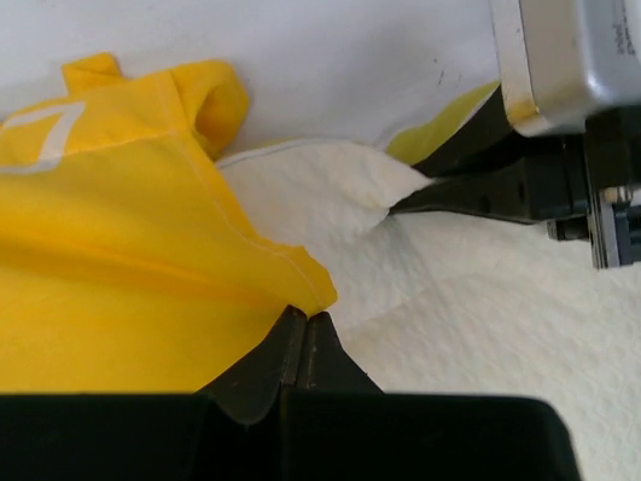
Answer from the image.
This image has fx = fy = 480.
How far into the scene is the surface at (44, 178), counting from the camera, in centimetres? 20.5 centimetres
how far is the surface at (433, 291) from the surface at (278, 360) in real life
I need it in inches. 6.3 inches
